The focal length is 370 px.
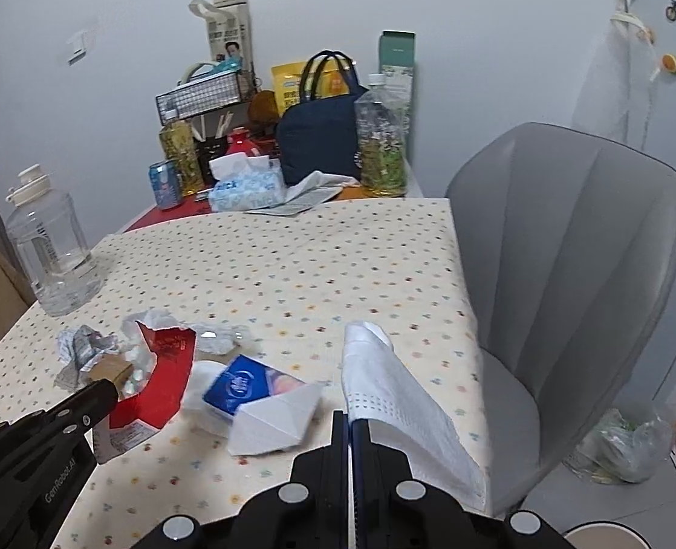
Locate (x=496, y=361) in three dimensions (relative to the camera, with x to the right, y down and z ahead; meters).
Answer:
(0.327, 0.171, 0.699)

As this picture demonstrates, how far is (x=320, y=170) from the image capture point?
0.75 meters

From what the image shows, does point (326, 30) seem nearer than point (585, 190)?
No

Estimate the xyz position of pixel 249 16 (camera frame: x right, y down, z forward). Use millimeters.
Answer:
(-258, -770, 880)

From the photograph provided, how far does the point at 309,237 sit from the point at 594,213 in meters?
0.46

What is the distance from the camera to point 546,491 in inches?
31.12

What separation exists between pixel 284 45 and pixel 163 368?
3.378ft

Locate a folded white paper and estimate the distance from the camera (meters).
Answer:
(278,420), 0.230 meters

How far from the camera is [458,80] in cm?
93.1

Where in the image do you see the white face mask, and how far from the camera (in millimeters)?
[399,399], 134 millimeters

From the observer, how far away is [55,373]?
34.3cm

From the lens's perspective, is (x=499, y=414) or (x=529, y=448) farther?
(x=499, y=414)

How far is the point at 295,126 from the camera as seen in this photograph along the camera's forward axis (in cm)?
72.9

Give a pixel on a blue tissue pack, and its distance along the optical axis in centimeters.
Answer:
[239, 387], 26.4 centimeters

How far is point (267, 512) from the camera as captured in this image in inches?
2.59

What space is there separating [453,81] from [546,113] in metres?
0.30

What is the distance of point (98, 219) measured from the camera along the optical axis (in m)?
1.25

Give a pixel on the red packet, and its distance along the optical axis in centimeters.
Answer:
(160, 387), 20.0 centimeters

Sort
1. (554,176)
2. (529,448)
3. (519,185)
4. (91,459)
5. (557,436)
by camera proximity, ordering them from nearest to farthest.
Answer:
(91,459) → (557,436) → (529,448) → (554,176) → (519,185)

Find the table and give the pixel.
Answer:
[284,284]

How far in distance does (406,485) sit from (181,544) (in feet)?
0.17

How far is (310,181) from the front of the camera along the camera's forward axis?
733 mm
